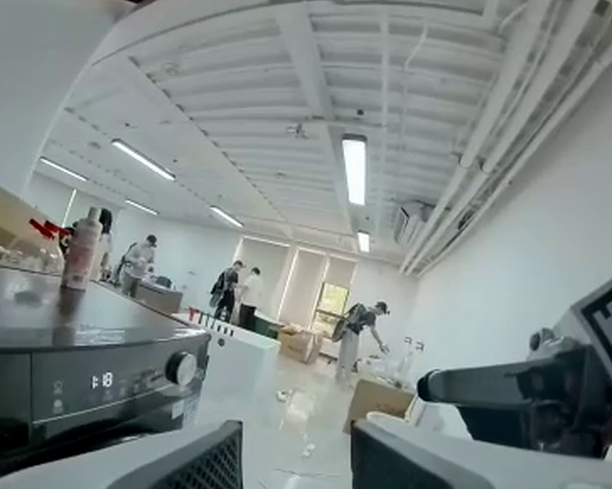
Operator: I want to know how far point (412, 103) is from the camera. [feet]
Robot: Around 6.1 ft.
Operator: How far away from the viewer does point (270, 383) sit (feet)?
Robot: Around 9.7 ft.
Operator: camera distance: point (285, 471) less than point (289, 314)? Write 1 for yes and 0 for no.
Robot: 1
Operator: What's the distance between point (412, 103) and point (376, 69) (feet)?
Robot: Around 1.3 ft.
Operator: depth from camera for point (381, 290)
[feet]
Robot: Around 15.2 ft.
